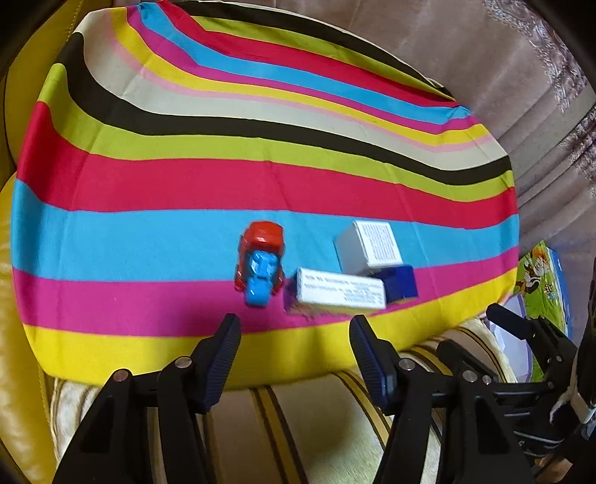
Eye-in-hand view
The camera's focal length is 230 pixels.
How long is it, the red-and-blue toy car (cm)? Answer in JSON.
=> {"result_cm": 5.8}
Looking at the red-and-blue toy car, how wide is it (cm)? Answer in JSON.
=> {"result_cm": 3.0}
Estimate the distance between the camera and the red-and-blue toy car. Answer in cm. Answer in JSON.
=> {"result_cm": 14.7}
How far is it from the striped cloth at (177, 126) over to the red-and-blue toy car at (259, 273) (cm)? Answer in JSON.
=> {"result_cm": 20.5}
How far off is the striped cloth at (177, 126) from whoever took this picture (cm)? Answer in JSON.
=> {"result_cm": 21.0}
